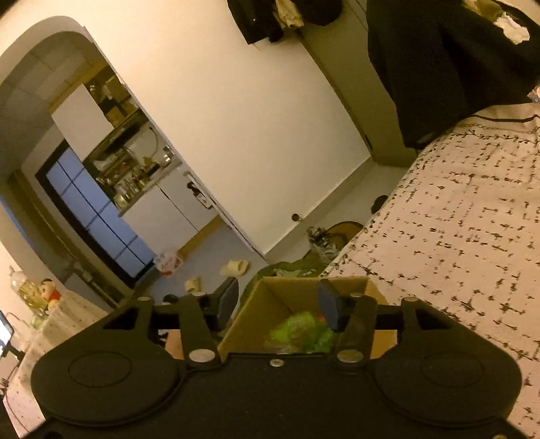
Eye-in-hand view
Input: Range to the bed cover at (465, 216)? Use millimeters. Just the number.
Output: 270
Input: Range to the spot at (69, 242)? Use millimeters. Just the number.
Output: 2141
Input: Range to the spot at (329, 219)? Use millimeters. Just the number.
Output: 1371
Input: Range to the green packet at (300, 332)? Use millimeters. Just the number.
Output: 232
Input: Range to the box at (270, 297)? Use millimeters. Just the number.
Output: 318
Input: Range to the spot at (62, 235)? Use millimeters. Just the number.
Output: 2080
